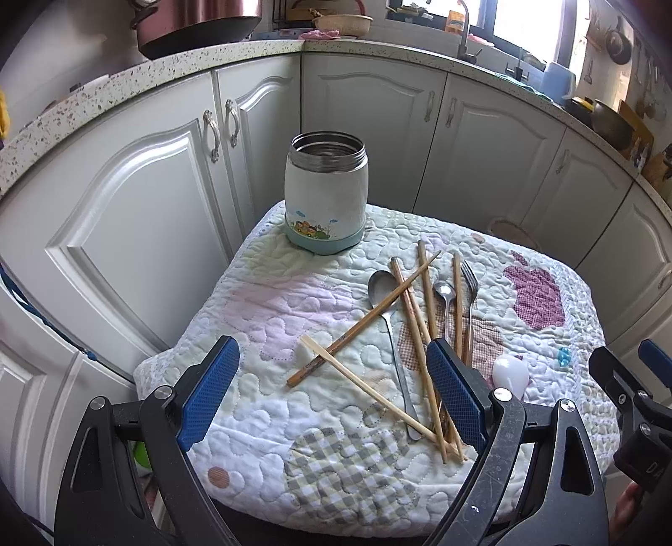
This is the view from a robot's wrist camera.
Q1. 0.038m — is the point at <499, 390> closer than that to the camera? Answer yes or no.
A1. no

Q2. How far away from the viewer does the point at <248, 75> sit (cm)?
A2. 42.2

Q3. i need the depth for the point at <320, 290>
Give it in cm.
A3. 28.5

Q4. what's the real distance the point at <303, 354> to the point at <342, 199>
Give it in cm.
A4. 16.2

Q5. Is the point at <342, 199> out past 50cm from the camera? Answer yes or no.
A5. no

